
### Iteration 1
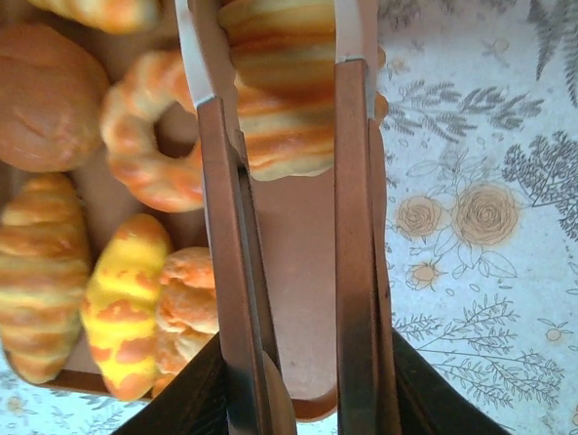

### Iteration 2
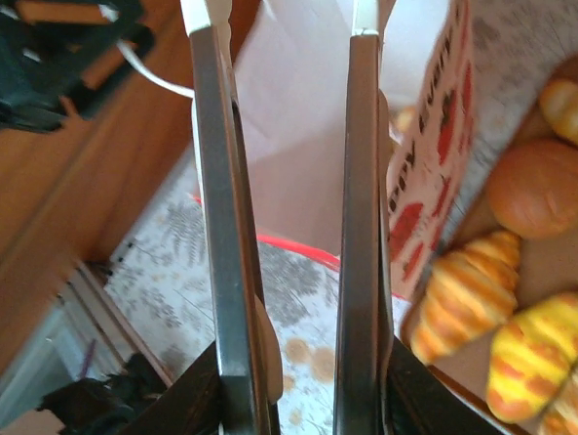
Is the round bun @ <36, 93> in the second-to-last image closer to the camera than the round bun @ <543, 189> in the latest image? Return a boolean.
True
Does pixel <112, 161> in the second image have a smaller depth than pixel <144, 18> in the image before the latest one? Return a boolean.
False
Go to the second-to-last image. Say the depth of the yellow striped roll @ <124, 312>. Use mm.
241 millimeters.
